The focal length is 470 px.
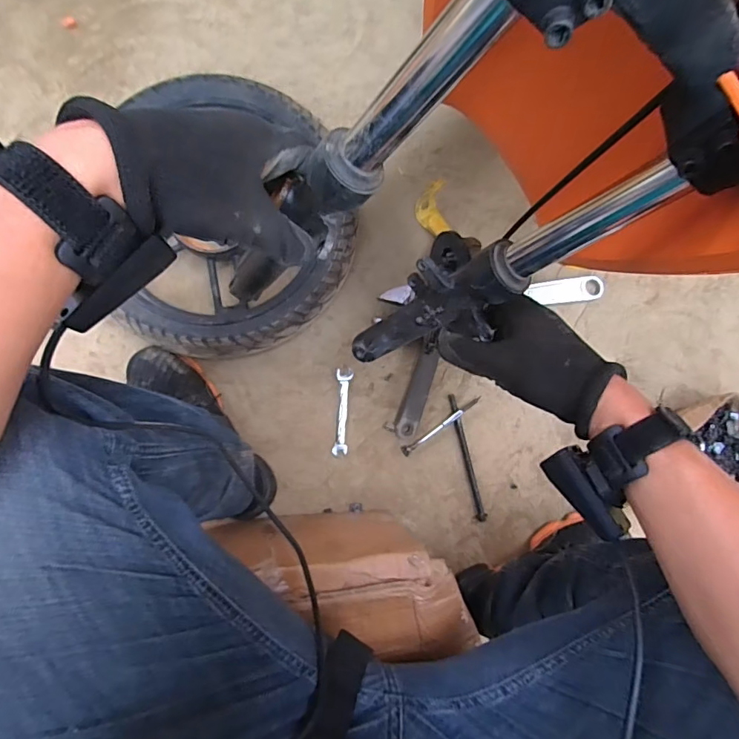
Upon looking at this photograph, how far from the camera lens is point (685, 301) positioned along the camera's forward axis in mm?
752

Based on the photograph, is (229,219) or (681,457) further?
(681,457)

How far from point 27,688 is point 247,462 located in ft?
1.124

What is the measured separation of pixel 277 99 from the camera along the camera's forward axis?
0.641m

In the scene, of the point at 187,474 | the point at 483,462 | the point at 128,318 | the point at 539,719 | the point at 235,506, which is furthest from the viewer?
the point at 483,462

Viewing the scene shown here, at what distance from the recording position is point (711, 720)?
0.932 feet

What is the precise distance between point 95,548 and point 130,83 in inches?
28.82

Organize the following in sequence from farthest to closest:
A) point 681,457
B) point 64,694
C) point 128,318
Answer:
point 128,318 > point 681,457 > point 64,694

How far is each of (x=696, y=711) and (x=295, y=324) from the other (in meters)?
0.534

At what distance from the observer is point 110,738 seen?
9.89 inches

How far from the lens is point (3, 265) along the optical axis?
18.0 centimetres

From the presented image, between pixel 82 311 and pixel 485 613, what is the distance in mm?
574

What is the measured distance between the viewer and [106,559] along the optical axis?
0.251 m

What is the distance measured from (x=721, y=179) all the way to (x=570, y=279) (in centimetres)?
51.0

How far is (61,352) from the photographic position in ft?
2.168

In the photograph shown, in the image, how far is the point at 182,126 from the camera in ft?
0.701

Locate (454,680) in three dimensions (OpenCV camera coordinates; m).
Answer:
(0.068, 0.248, 0.374)

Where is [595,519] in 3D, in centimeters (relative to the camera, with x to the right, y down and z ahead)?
(16.3, 10.8, 33.8)

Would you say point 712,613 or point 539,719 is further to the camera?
point 539,719

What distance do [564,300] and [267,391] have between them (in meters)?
0.467

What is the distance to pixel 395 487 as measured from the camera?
694 mm

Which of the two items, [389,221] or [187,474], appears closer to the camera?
[187,474]

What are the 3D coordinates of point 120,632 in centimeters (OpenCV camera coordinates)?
(-13.5, 14.3, 25.4)
